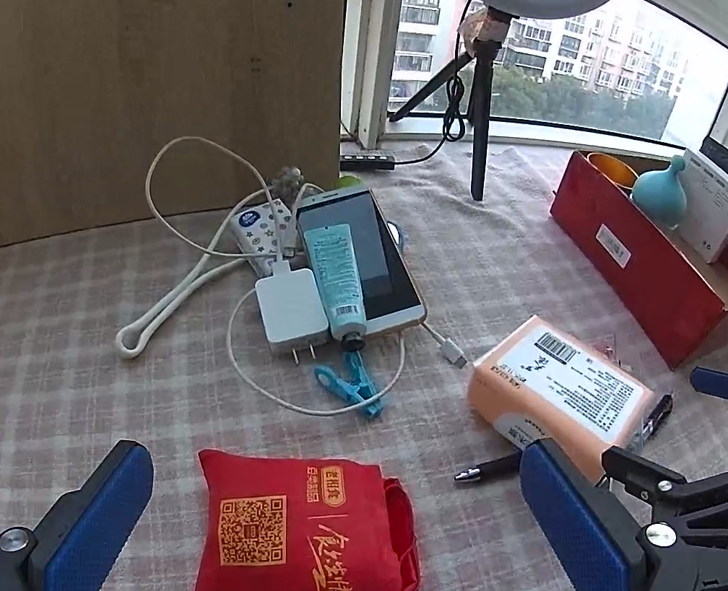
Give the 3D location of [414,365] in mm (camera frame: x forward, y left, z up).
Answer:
(328, -38, -52)

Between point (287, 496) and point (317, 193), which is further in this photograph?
point (317, 193)

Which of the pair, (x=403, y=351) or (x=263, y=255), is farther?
(x=263, y=255)

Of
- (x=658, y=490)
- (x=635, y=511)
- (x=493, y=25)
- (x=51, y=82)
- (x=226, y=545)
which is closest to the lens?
(x=658, y=490)

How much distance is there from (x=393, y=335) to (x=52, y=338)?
11.18 inches

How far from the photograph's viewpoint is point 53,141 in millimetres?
335

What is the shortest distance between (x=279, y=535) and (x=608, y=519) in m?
0.165

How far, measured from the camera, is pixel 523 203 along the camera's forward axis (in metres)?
0.515

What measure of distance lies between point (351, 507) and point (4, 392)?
11.01 inches

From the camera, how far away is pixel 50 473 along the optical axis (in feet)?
0.736

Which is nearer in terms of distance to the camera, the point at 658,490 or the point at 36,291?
the point at 658,490

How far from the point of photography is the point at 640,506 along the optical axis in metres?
0.256

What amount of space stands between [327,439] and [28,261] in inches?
13.86

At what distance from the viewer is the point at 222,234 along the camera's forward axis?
0.374 m

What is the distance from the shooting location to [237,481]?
213 mm

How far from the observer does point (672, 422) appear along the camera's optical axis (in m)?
0.312

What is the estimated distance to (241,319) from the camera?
0.340 metres

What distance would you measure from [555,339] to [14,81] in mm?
524

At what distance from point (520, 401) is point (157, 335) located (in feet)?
0.875

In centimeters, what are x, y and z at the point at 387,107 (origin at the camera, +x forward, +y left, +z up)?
(54.9, -3.3, 24.9)

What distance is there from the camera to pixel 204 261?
0.356m

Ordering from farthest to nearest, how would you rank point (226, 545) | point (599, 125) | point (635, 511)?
1. point (599, 125)
2. point (635, 511)
3. point (226, 545)

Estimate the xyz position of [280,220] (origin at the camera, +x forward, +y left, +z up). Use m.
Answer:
(0.376, 0.072, 0.065)
